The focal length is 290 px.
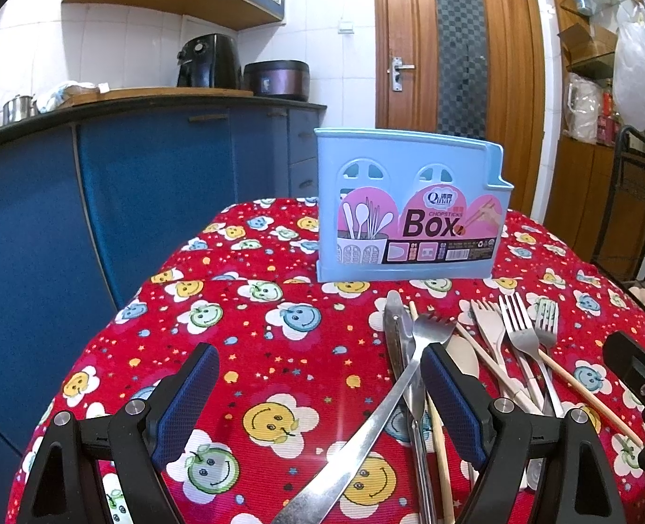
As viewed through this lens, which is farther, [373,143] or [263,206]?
[263,206]

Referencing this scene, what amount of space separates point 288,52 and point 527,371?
164.3 cm

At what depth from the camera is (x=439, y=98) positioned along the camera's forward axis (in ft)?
3.727

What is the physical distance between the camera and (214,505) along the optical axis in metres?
0.089

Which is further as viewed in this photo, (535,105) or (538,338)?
(535,105)

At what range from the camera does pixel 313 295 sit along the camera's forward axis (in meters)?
0.233

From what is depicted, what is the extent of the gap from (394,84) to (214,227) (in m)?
1.203

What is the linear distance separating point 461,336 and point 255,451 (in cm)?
15.7

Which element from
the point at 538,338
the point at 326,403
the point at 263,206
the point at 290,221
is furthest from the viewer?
the point at 263,206

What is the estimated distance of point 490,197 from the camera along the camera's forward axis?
0.228 meters

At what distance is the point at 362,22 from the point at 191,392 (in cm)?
159.6

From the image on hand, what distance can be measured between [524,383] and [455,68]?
142.6 centimetres

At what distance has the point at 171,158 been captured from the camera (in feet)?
1.797

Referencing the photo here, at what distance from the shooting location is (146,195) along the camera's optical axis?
19.74 inches

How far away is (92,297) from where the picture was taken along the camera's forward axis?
407 mm

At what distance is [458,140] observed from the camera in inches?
7.94

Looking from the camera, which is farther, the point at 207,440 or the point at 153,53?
the point at 153,53

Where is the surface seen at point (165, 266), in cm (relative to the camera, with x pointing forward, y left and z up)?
(31.9, 19.2, -0.4)

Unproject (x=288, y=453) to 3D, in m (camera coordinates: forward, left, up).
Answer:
(0.117, 0.016, -0.092)

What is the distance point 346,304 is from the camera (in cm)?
21.6

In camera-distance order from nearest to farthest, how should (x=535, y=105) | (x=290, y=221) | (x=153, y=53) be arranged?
(x=290, y=221)
(x=153, y=53)
(x=535, y=105)

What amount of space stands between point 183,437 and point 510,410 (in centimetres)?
9.9

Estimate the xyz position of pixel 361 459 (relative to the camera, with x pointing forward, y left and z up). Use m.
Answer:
(0.112, -0.018, -0.092)
